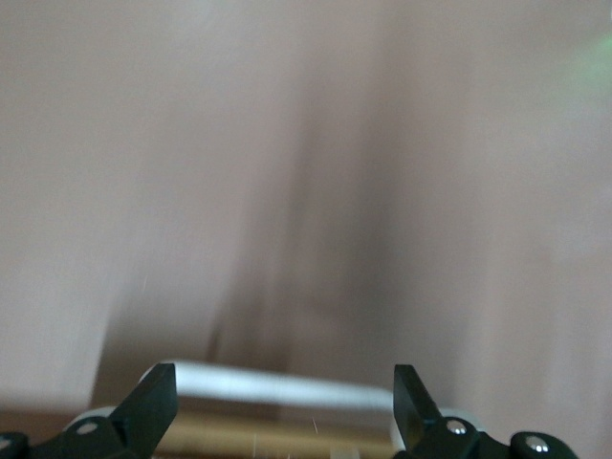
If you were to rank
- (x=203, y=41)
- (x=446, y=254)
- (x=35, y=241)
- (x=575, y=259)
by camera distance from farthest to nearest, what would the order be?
(x=575, y=259), (x=446, y=254), (x=203, y=41), (x=35, y=241)

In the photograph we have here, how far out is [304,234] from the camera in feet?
1.266

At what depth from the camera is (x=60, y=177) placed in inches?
13.36

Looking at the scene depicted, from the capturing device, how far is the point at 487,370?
0.416 m

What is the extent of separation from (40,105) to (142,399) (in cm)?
34.0

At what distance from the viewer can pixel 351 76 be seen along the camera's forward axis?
417 mm

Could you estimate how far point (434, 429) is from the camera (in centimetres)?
10.5

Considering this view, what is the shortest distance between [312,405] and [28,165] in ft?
1.149

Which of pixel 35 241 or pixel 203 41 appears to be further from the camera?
pixel 203 41

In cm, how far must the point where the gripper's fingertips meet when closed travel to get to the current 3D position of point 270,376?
21.5

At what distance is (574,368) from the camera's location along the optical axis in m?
0.443

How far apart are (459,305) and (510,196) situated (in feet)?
0.493

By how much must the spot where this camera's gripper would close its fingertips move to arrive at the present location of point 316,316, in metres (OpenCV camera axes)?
(0.018, 0.022, 0.216)

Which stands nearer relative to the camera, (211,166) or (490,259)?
(211,166)

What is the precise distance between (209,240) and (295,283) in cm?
9.5

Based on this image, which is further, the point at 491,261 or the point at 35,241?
the point at 491,261

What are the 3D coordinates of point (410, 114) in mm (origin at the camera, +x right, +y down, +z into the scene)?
(118, -139, 429)

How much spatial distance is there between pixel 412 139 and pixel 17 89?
39.8cm

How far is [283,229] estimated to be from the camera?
1.252ft

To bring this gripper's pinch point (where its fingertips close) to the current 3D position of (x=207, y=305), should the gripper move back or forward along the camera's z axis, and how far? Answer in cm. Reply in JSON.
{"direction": "forward", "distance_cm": 19.3}

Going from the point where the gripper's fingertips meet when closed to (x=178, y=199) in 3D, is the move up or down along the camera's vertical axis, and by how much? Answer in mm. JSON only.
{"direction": "up", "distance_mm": 96}

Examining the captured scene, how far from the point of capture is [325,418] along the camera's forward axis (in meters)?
0.370

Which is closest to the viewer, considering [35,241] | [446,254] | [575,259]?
[35,241]

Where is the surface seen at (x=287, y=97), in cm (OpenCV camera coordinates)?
(-2.3, -14.7, 39.7)

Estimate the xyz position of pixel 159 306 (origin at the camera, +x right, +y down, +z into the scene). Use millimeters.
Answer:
(-141, 68, 347)

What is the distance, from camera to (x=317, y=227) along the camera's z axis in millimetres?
390

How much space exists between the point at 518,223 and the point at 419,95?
0.196m
